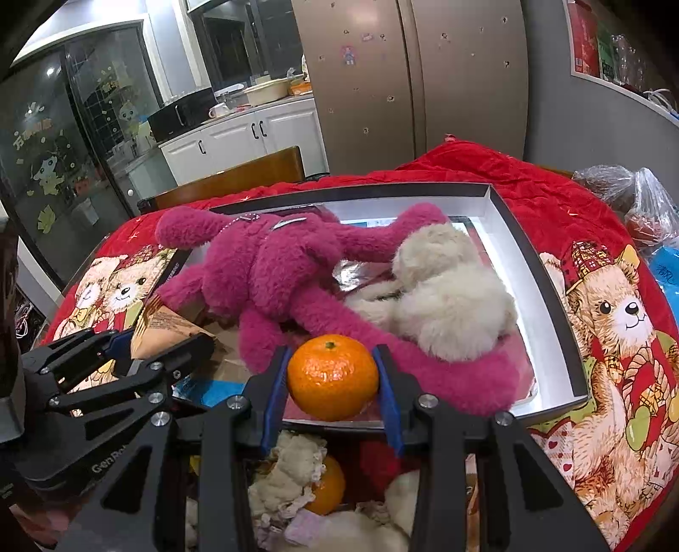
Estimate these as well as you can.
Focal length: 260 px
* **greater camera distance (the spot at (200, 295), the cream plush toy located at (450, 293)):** spot at (200, 295)
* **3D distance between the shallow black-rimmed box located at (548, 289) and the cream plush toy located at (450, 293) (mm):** 93
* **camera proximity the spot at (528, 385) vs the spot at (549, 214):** spot at (528, 385)
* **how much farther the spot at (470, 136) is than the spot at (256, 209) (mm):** 570
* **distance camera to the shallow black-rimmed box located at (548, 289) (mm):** 130
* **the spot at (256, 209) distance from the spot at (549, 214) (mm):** 332
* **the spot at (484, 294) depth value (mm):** 105
